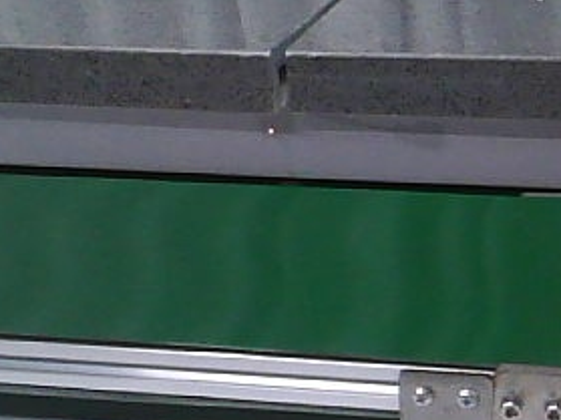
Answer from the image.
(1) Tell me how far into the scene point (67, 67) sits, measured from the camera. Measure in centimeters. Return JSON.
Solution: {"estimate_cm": 67.4}
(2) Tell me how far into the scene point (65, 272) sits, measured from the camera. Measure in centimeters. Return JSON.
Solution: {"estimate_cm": 42.5}
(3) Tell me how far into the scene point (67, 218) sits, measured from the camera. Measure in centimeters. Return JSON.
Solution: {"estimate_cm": 47.8}
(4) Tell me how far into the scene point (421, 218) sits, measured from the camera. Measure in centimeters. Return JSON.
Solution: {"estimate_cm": 44.8}
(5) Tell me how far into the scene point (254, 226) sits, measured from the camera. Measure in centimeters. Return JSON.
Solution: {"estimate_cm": 45.3}
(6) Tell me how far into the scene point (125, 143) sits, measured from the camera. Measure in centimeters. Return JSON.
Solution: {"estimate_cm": 70.2}
